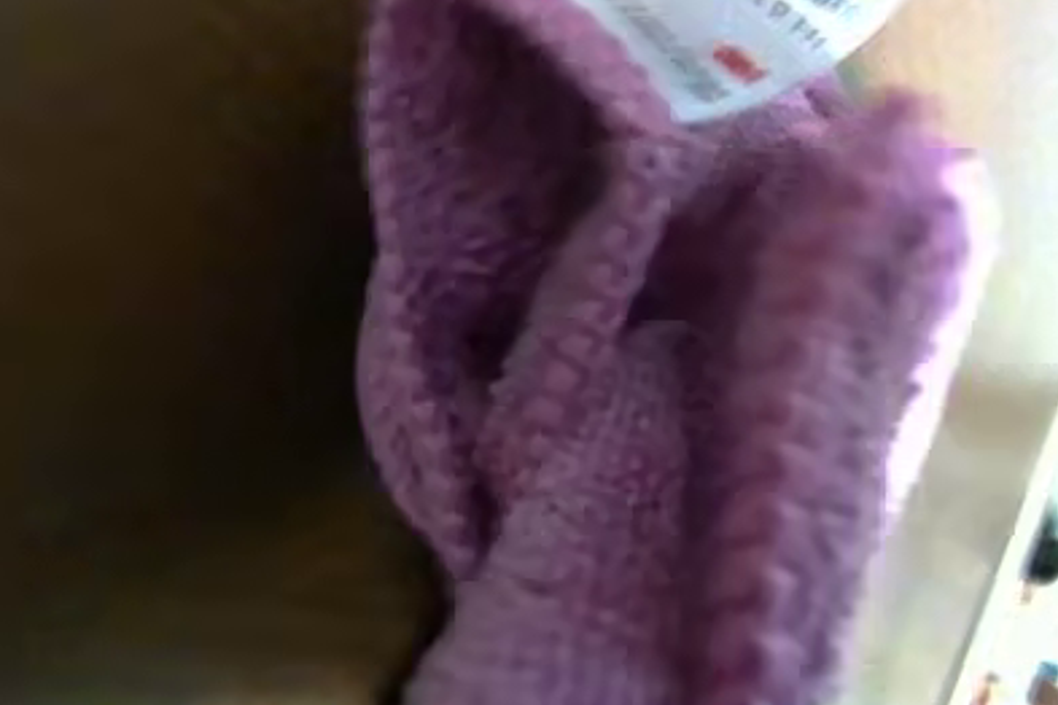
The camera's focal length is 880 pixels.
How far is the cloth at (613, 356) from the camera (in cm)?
7.7
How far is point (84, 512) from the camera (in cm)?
7.1
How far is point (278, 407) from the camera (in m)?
0.084
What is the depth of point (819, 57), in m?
0.093
